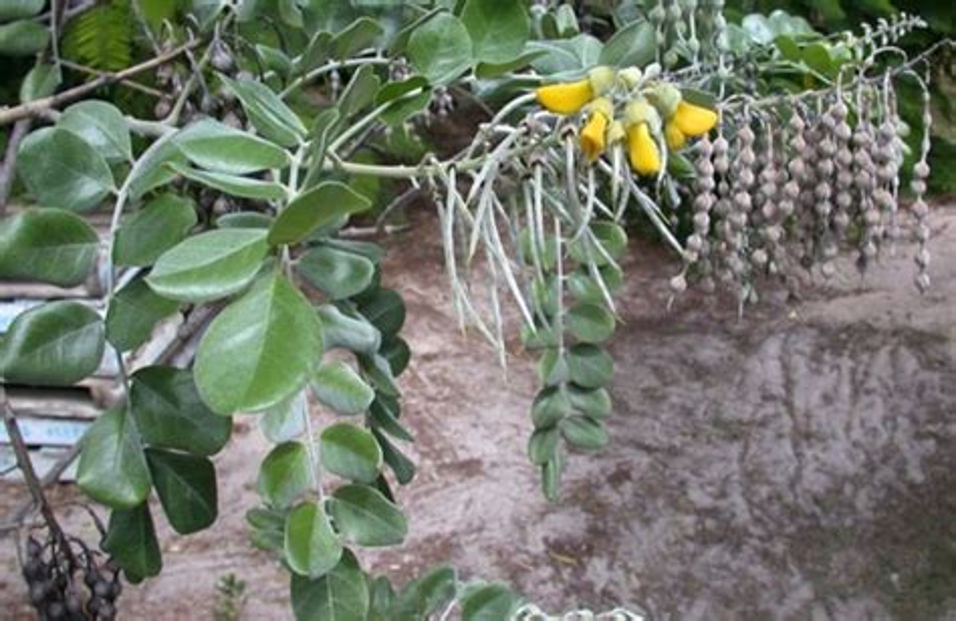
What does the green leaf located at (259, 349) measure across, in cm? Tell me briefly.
The real-world width of the green leaf located at (259, 349) is close to 3.7 cm.
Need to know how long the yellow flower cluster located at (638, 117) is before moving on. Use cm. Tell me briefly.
The estimated length of the yellow flower cluster located at (638, 117) is 6.5 cm.
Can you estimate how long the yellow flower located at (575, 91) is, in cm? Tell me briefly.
The overall length of the yellow flower located at (575, 91) works out to 2.9 cm.
